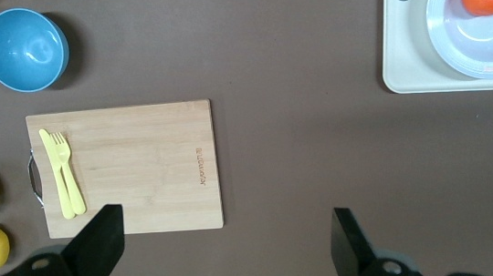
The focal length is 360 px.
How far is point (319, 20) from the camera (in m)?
0.596
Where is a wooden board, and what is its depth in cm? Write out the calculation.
Location: (142, 158)
Opposite edges: (41, 179), (216, 163)
Apparent size = √((216 - 41)² + (179 - 163)²) = 176 px
Actual size ≈ 32.3 cm
Depth = focal length × actual size / apparent size = 360 × 32.3 / 176 = 66.1 cm
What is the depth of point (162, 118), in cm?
61.7
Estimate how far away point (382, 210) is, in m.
0.643
